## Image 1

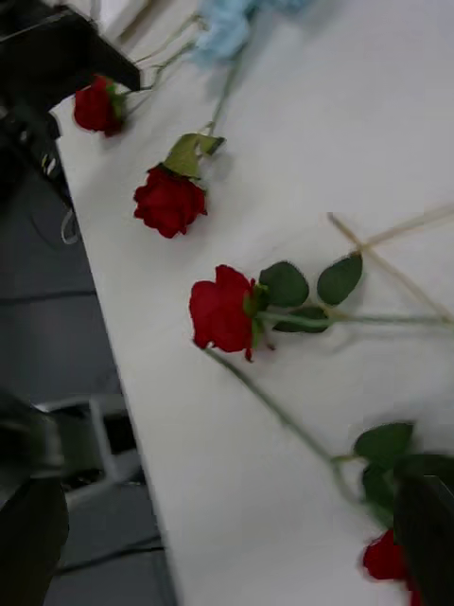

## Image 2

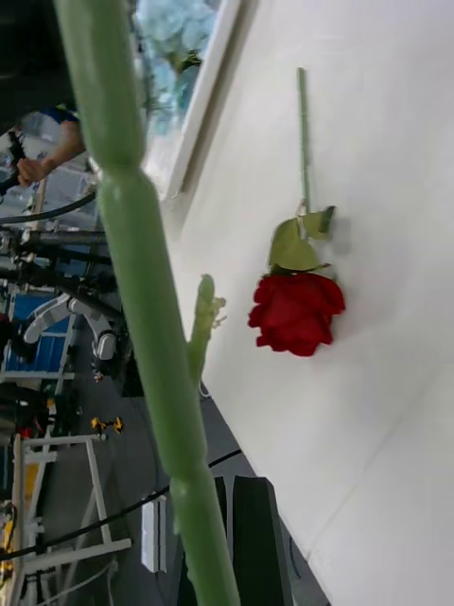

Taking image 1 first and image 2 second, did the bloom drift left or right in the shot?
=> right
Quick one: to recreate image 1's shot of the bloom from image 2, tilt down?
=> yes
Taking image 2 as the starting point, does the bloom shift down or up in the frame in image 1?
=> up
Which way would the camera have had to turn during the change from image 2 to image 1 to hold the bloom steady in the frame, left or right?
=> left
